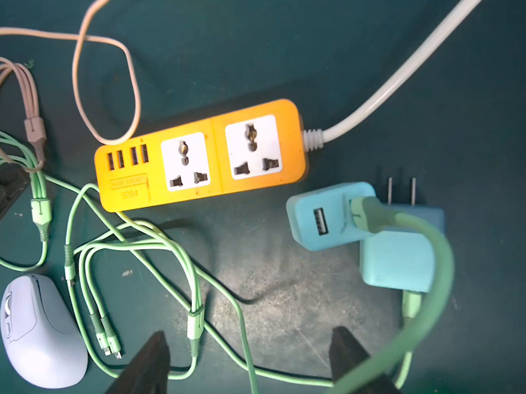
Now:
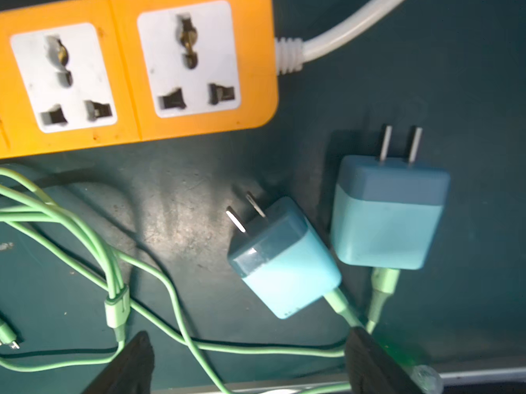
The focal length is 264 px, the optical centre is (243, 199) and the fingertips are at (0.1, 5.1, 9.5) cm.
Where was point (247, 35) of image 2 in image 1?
[285, 131]
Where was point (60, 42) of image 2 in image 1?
[185, 142]
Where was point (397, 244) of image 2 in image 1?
[408, 266]
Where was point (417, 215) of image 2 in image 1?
[420, 241]
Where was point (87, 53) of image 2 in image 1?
[198, 147]
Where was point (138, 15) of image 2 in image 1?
[225, 126]
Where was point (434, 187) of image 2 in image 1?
[432, 218]
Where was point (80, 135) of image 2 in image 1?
[188, 191]
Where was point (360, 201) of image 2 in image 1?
[372, 231]
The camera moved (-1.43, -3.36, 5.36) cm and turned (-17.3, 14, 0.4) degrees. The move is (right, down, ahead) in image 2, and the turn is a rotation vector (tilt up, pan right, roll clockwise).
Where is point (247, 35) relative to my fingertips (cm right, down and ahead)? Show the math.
Same point in image 1: (285, 131)
Lens distortion: small
Without the rotation = (285, 131) rotated by (17.3, -14, -0.4) degrees = (220, 36)
Parallax in x = 220 − 247 = -27 px
Pixels from centre = 220 − 243 = -23 px
Depth = (focal length × move right − pixels from centre × move ahead) ÷ parallax = (264 × (-1.43) − (-23) × 5.36) ÷ (-27) = (-377.52 − (-123.28)) ÷ (-27) = -254.24 ÷ (-27) = 9.4 cm
Right of the camera ≈ 0.2 cm
Down from the camera ≈ -5.5 cm
Offset = (right, down, depth) − fingertips = (0.2, -5.5, 9.4) − (0.1, 5.1, 9.5) = (0.1, -10.6, -0.1) cm
Between the fingers? no
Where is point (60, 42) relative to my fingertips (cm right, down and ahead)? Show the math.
Same point in image 1: (185, 142)
Lens distortion: small
Without the rotation = (185, 142) rotated by (17.3, -14, -0.4) degrees = (98, 39)
Parallax in x = 98 − 60 = 38 px
Pixels from centre = 98 − 243 = -145 px
Depth = (focal length × move right − pixels from centre × move ahead) ÷ parallax = (264 × (-1.43) − (-145) × 5.36) ÷ 38 = (-377.52 − (-777.2)) ÷ 38 = 399.68 ÷ 38 = 10.5 cm
Right of the camera ≈ -7.3 cm
Down from the camera ≈ -5.8 cm
Offset = (right, down, depth) − fingertips = (-7.3, -5.8, 10.5) − (0.1, 5.1, 9.5) = (-7.4, -10.9, 1.0) cm
Between the fingers? no
